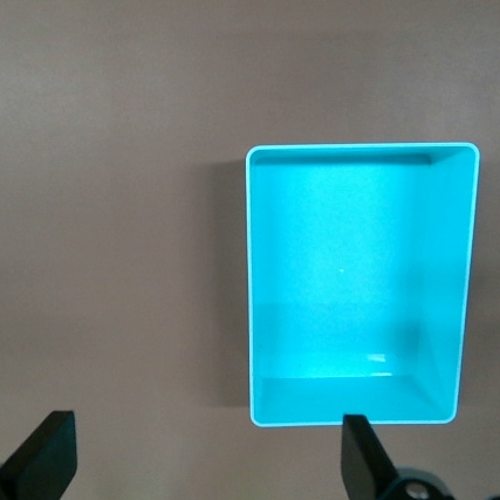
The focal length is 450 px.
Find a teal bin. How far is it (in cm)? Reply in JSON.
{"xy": [361, 228], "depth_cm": 58.1}
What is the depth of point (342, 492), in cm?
66.5
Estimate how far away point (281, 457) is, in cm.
65.3
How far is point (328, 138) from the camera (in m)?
0.555
